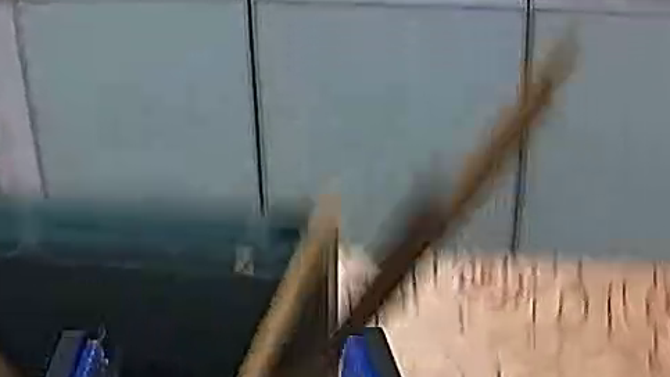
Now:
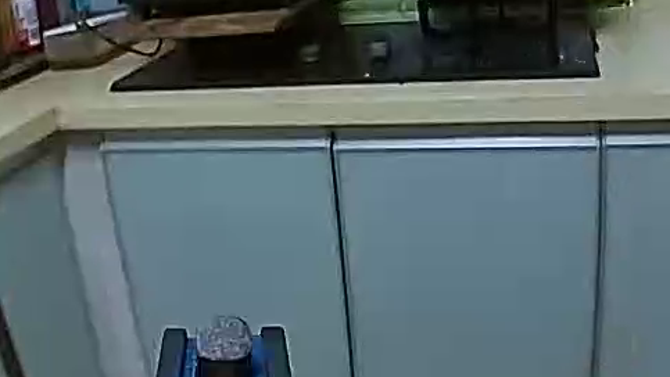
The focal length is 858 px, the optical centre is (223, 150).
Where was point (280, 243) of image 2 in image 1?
[192, 95]
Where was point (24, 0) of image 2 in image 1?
out of view
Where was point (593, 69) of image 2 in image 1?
out of view
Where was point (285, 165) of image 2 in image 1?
[199, 12]
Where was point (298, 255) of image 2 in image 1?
[211, 108]
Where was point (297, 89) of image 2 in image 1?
out of view
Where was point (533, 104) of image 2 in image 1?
out of view
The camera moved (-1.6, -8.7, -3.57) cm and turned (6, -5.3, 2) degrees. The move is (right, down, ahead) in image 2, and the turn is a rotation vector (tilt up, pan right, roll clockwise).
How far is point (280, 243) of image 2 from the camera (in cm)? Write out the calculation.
Same point in image 1: (192, 95)
Lens distortion: small
Without the rotation = (192, 95) rotated by (-6, 5.3, -2) degrees = (271, 185)
Disparity in y = 185 − 243 = -58 px
Pixels from centre = 185 − 150 = 35 px
Depth = (focal length × move down − pixels from centre × move ahead) ÷ disparity = (858 × (-8.7) − 35 × (-3.57)) ÷ (-58) = (-7464.6 − (-124.95)) ÷ (-58) = -7339.65 ÷ (-58) = 126.5 cm
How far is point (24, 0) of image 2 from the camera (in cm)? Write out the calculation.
Same point in image 1: out of view, so can't triangulate
Estimated depth ≈ 160.7 cm
